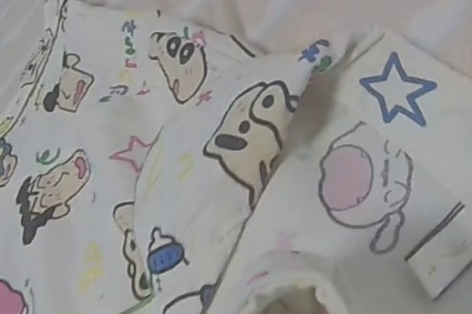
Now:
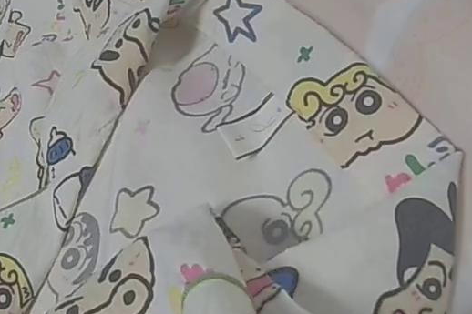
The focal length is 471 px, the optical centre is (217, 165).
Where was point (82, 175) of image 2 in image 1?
[203, 294]
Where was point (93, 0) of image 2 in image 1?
[179, 49]
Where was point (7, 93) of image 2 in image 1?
[70, 155]
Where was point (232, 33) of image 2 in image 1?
[390, 111]
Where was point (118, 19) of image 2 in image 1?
[227, 84]
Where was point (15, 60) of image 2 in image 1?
[79, 117]
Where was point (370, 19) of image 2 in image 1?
out of view
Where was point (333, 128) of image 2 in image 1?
out of view
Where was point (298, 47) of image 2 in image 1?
out of view
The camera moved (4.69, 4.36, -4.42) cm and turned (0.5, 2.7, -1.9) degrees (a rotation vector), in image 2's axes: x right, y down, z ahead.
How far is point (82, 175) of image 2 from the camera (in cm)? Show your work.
Same point in image 1: (203, 294)
Lens distortion: small
Without the rotation = (203, 294) rotated by (-0.5, -2.7, 1.9) degrees = (176, 298)
Parallax in y = 298 - 175 = 123 px
Pixels from centre = 298 - 165 = 133 px
Depth = (focal length * move down - pixels from centre * move ahead) / parallax = (471 * 4.36 - 133 * (-4.42)) / 123 = (2053.56 - (-587.86)) / 123 = 2641.42 / 123 = 21.5 cm
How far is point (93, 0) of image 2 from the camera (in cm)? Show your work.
Same point in image 1: (179, 49)
Lens distortion: too large to triangulate
Depth by eye ~ 26.9 cm
